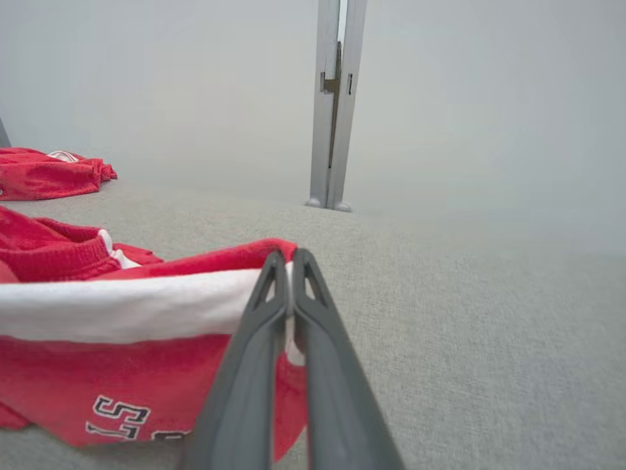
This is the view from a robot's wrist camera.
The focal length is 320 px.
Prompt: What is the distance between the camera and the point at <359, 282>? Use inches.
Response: 11.5

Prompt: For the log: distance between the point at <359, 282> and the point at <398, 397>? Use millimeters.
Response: 106

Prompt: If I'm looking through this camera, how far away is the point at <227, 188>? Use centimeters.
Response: 78.9

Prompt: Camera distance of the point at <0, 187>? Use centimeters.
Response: 38.9

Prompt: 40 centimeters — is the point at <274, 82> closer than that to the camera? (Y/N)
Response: N

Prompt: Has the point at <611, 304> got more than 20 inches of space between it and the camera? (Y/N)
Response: N

